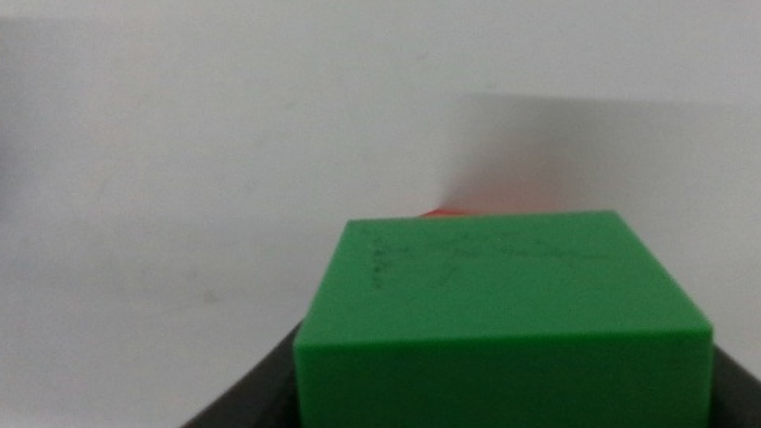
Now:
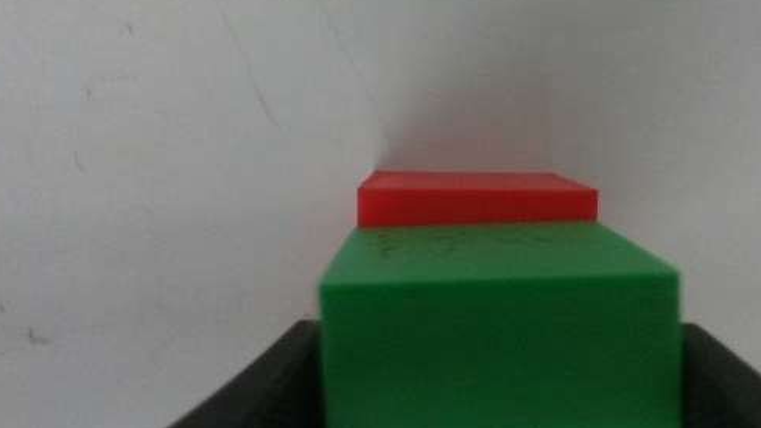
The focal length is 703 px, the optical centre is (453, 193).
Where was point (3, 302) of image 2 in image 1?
[192, 273]
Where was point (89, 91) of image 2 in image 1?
[260, 142]
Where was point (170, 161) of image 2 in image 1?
[305, 191]
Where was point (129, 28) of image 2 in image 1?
[289, 105]
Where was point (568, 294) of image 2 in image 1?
moved
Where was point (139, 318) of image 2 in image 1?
[274, 293]
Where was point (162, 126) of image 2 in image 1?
[302, 168]
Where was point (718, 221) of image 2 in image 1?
[679, 269]
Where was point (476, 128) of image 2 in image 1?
[508, 186]
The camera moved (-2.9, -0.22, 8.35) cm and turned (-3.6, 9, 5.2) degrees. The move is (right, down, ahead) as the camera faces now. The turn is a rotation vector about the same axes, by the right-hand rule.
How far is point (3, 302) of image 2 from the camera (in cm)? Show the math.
Match in image 1: (192, 273)
Lens distortion: small
With the camera's turn undone = (192, 273) rotated by (3.6, -9, -5.2) degrees = (67, 263)
Parallax in x = 67 − 3 = 64 px
Pixels from centre = 67 − 453 = -386 px
Depth = (focal length × move right − pixels from centre × move ahead) ÷ parallax = (703 × (-2.9) − (-386) × 8.35) ÷ 64 = (-2038.7 − (-3223.1)) ÷ 64 = 1184.4 ÷ 64 = 18.5 cm
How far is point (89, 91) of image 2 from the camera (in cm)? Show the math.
Match in image 1: (260, 142)
Lens distortion: small
With the camera's turn undone = (260, 142) rotated by (3.6, -9, -5.2) degrees = (127, 117)
Parallax in x = 127 − 89 = 38 px
Pixels from centre = 127 − 453 = -326 px
Depth = (focal length × move right − pixels from centre × move ahead) ÷ parallax = (703 × (-2.9) − (-326) × 8.35) ÷ 38 = (-2038.7 − (-2722.1)) ÷ 38 = 683.4 ÷ 38 = 18.0 cm
